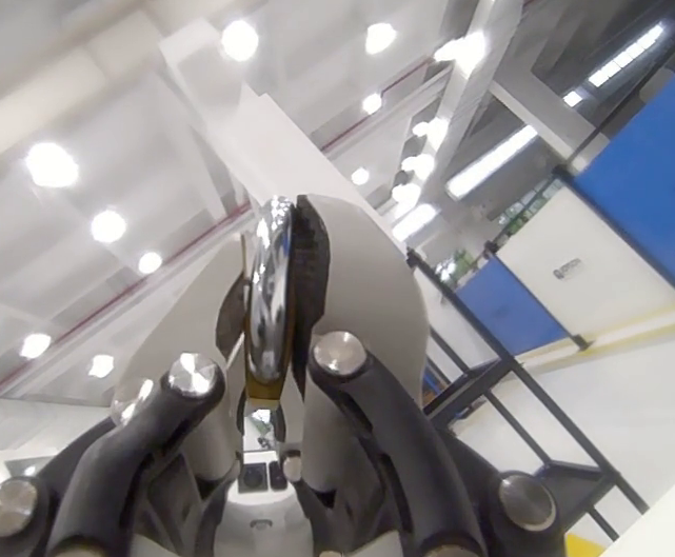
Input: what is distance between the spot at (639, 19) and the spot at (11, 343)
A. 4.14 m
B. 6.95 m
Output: B
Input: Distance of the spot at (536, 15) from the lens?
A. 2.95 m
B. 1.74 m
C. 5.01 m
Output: C
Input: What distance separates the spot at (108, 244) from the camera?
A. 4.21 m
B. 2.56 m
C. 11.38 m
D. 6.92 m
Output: A
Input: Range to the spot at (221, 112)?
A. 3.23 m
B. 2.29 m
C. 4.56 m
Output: A
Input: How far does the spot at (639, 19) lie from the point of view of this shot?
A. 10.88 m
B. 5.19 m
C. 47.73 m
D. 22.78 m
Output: B
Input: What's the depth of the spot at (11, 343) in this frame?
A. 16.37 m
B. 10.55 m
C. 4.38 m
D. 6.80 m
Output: C
